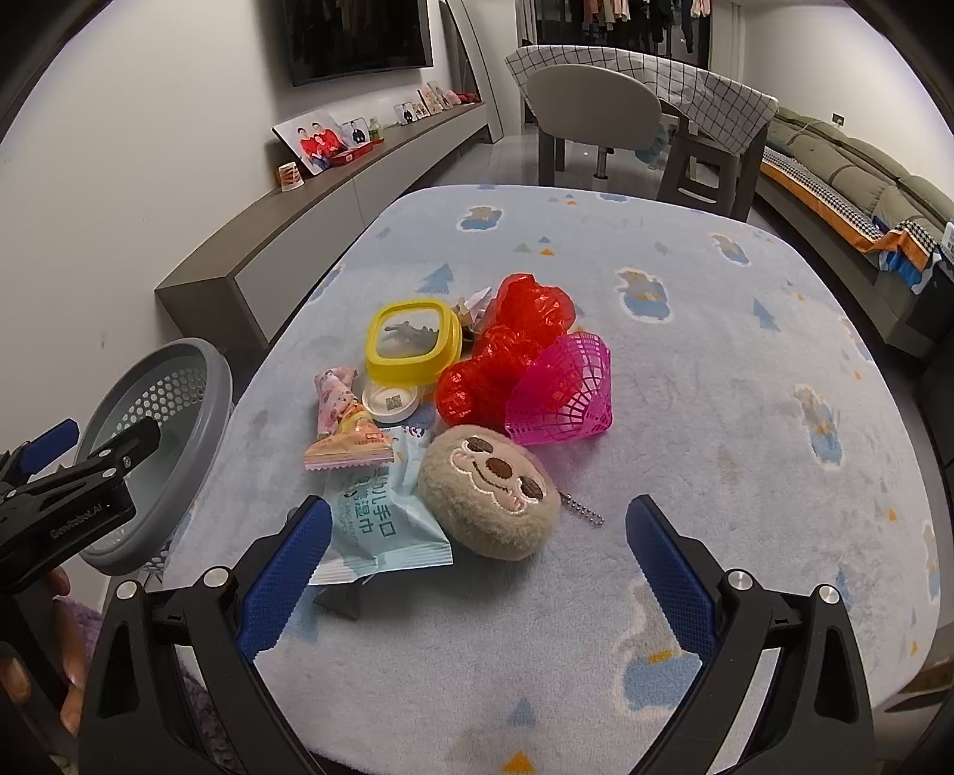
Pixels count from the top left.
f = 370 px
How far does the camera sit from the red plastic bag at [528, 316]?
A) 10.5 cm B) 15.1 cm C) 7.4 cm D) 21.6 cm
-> D)
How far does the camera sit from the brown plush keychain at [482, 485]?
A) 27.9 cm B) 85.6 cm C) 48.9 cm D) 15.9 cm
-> D)
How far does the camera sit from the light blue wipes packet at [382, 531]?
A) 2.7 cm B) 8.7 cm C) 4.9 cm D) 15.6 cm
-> D)
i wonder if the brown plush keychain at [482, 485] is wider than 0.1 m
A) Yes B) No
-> B)
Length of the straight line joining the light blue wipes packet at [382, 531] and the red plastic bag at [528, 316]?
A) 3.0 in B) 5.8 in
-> B)
